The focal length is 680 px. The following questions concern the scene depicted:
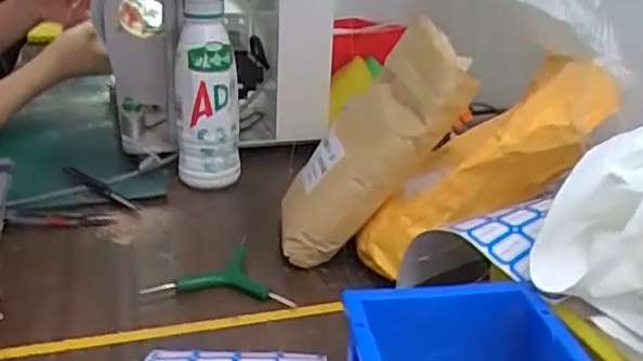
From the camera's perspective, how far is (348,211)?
1.880ft

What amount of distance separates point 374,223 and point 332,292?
0.224ft

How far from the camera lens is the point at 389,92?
60.3 cm

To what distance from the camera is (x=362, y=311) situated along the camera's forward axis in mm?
422

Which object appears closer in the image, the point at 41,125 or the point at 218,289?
the point at 218,289

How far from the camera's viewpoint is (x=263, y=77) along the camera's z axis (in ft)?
2.91

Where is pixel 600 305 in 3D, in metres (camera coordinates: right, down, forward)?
(0.164, 0.073, 0.400)

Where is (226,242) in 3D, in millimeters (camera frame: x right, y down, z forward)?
(-87, 57, 622)

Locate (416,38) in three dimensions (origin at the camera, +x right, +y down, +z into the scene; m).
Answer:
(0.078, -0.118, 0.564)

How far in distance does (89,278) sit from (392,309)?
28.3 centimetres

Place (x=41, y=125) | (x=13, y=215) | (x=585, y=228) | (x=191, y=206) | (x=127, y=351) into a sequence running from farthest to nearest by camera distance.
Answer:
1. (x=41, y=125)
2. (x=191, y=206)
3. (x=13, y=215)
4. (x=127, y=351)
5. (x=585, y=228)

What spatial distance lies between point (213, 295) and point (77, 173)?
28.6 cm

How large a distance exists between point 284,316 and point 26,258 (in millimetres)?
236

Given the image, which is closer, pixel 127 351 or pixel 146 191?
pixel 127 351

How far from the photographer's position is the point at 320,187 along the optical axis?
591mm

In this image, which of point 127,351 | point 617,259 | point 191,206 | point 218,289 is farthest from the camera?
point 191,206

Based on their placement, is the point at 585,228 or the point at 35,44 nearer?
the point at 585,228

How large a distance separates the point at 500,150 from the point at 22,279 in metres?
0.40

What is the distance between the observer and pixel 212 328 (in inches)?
20.37

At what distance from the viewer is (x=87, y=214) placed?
67.8cm

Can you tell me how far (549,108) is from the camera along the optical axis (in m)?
0.52

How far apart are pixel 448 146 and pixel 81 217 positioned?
14.66 inches

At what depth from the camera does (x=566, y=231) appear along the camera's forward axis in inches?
16.56
